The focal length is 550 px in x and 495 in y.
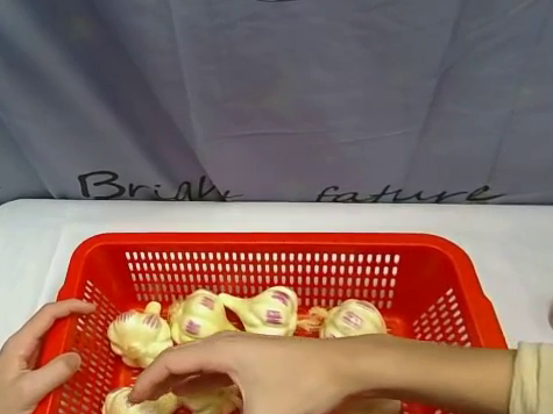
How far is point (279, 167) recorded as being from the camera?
2.031 feet

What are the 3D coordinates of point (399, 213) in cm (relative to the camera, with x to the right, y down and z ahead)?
(12.8, 0.6, 66.8)

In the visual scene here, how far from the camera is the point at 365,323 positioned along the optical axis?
0.526 metres

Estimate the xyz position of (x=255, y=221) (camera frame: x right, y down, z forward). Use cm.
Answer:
(-2.4, 1.8, 62.1)

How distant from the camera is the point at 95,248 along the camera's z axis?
1.706 feet

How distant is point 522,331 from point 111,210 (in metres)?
0.433

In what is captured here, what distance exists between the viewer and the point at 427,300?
1.827 feet

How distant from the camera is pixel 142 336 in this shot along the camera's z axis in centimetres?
51.6

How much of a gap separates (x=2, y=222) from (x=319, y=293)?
40.1cm

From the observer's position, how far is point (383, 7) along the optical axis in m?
0.440

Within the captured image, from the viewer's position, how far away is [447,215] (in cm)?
67.2

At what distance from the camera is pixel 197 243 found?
0.590 metres

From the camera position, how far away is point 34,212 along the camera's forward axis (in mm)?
672

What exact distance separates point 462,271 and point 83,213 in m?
0.414

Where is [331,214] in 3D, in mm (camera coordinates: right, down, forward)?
(57, 9, 656)
